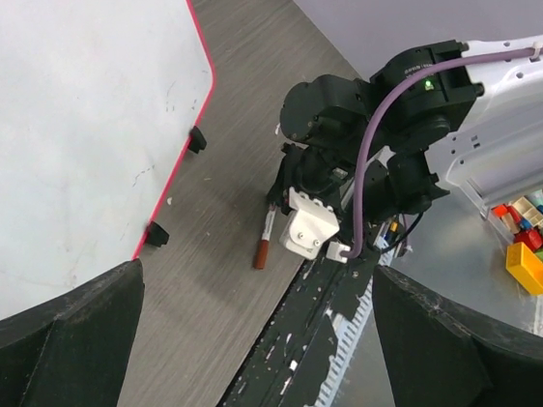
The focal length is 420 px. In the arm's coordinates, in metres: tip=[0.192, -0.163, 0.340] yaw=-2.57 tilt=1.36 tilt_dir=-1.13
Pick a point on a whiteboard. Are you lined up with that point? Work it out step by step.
Whiteboard: at (33, 86)
Spot straight below the gripper: (90, 365)
Error right in the image ≈ -0.098 m
Error up in the image ≈ 0.166 m
Image right, in the arm's axes = (cos(yaw), sin(yaw)) = (cos(-2.57), sin(-2.57)) = (-0.841, -0.541)
Image up, in the arm's axes = (-sin(yaw), cos(yaw)) = (0.541, -0.841)
Move = error right × image right + error up × image up = -0.098 × (-0.841, -0.541) + 0.166 × (0.541, -0.841) = (0.172, -0.087) m
New position = tip + move = (0.192, -0.163) + (0.172, -0.087) = (0.364, -0.250) m
Length of the move = √(0.172² + (-0.087)²) = 0.193 m
Lined up (within 0.02 m)? 0.193 ≥ 0.02, so no
